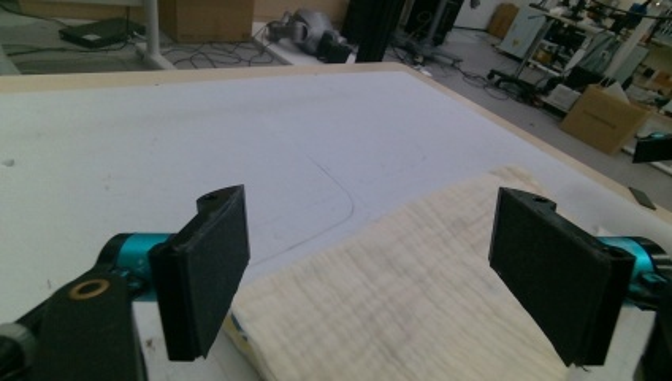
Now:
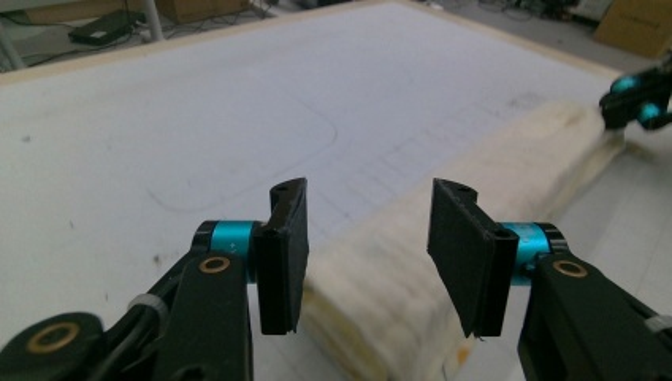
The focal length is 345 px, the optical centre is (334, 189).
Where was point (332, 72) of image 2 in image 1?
[347, 135]
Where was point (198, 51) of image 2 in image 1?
[213, 90]
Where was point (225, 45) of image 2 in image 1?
[241, 87]
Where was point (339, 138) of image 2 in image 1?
[356, 212]
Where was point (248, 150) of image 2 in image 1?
[260, 212]
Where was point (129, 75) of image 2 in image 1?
[137, 104]
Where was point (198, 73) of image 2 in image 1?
[212, 115]
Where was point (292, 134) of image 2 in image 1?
[307, 200]
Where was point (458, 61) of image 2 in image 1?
[465, 142]
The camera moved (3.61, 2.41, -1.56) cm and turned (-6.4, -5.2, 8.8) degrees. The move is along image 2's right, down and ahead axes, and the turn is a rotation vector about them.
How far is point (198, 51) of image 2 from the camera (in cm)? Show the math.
In image 1: (213, 90)
Lens distortion: small
With the camera's turn undone = (213, 90) rotated by (6.4, 5.2, -8.8) degrees = (227, 68)
Disparity in x = 227 − 198 = 29 px
Pixels from centre = 227 − 334 = -107 px
Depth = (focal length × move right − pixels from centre × move ahead) / disparity = (345 × 3.61 − (-107) × (-1.56)) / 29 = (1245.45 − 166.92) / 29 = 1078.53 / 29 = 37.2 cm
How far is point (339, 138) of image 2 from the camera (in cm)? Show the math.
In image 1: (356, 212)
Lens distortion: small
With the camera's turn undone = (356, 212) rotated by (6.4, 5.2, -8.8) degrees = (388, 167)
Disparity in x = 388 − 339 = 49 px
Pixels from centre = 388 − 334 = 54 px
Depth = (focal length × move right − pixels from centre × move ahead) / disparity = (345 × 3.61 − 54 × (-1.56)) / 49 = (1245.45 − (-84.24)) / 49 = 1329.69 / 49 = 27.1 cm
